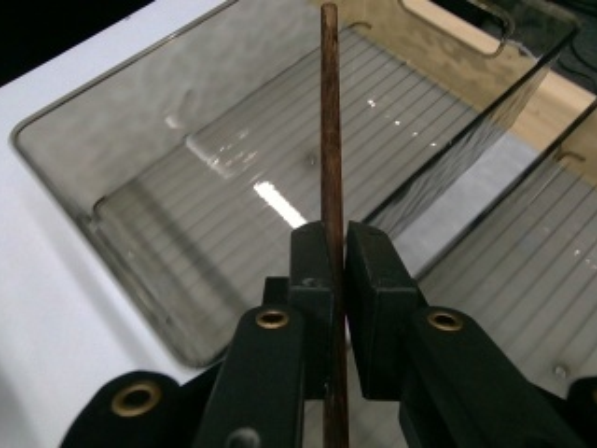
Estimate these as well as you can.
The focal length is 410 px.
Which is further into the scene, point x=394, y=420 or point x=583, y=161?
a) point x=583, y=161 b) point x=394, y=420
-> a)
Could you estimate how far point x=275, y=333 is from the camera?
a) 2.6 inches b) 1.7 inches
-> a)
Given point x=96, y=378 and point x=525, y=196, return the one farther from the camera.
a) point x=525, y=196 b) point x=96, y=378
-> a)
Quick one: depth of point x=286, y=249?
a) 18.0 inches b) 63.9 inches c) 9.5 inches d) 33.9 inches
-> c)
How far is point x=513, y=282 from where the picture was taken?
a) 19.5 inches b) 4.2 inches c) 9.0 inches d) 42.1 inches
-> c)
